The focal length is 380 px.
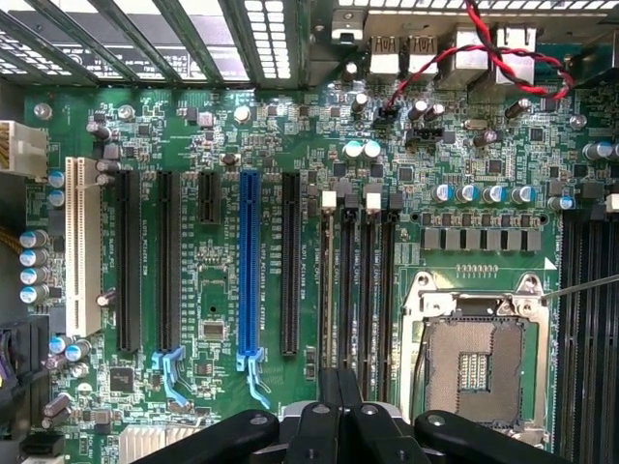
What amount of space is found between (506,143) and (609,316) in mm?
104

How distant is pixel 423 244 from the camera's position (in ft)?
0.63

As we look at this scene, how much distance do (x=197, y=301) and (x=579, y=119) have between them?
0.22 m

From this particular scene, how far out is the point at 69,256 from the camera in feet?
0.59

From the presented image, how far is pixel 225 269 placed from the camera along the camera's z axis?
0.642 ft

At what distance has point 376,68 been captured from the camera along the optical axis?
0.580 ft

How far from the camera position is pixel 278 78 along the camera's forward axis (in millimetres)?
180

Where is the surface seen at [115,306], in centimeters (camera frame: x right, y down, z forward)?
(-9.8, 3.6, 19.2)

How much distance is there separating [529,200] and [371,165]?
0.08 metres

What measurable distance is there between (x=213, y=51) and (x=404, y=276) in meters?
0.14

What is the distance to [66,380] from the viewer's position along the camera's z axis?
0.20m

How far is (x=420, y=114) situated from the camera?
18.6 centimetres

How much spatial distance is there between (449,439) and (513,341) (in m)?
0.13

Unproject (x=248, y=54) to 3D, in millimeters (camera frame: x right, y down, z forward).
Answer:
(-25, -74, 154)

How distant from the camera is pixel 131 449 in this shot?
187 millimetres

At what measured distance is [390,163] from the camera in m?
0.19

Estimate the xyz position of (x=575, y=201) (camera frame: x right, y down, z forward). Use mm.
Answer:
(138, -18, 194)

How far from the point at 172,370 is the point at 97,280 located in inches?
2.32
